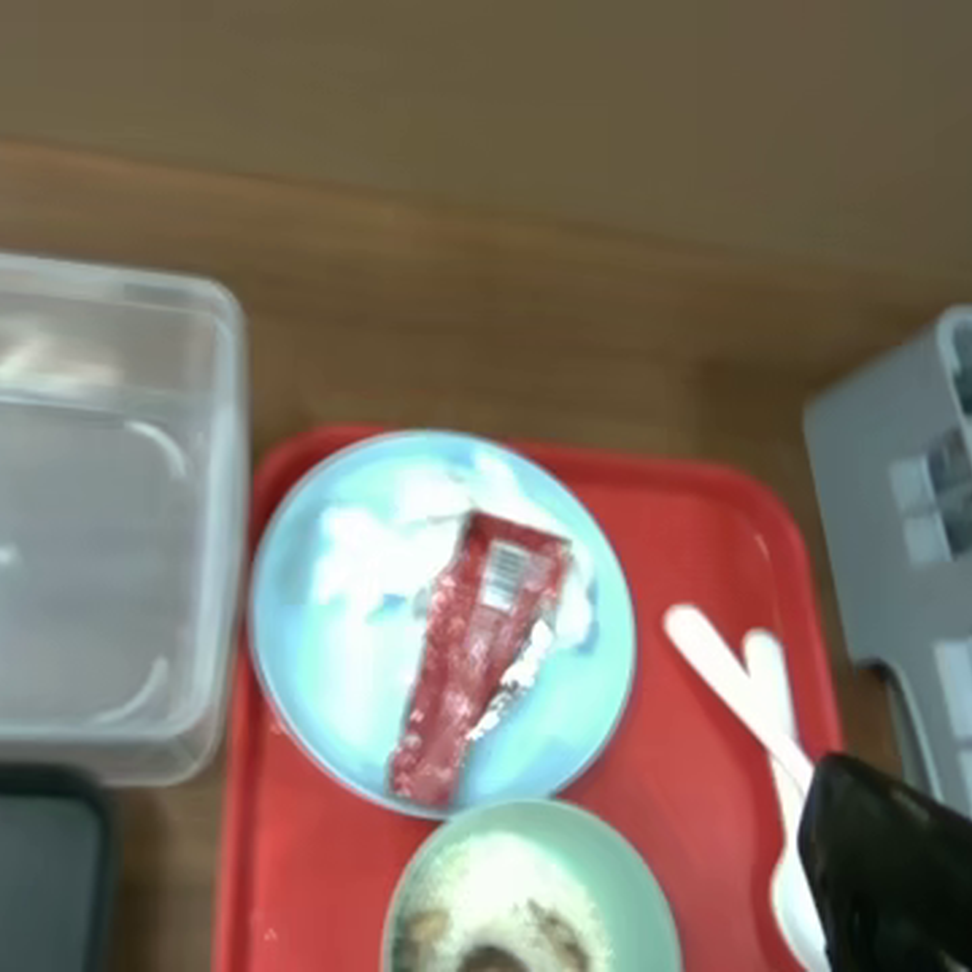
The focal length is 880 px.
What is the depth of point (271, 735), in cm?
39.1
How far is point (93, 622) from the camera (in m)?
0.393
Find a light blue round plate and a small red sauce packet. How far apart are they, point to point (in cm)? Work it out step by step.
Light blue round plate: at (303, 635), depth ≈ 40.8 cm
Small red sauce packet: at (471, 649), depth ≈ 38.9 cm
Offset across the image ≈ 7.6 cm
Depth offset = 40.8 - 38.9 = 1.9 cm
Total distance = sqrt(offset across the image^2 + depth offset^2) = sqrt(7.6^2 + 1.9^2) = 7.8 cm
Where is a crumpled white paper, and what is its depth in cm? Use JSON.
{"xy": [382, 552], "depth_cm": 43.4}
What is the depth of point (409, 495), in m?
0.448
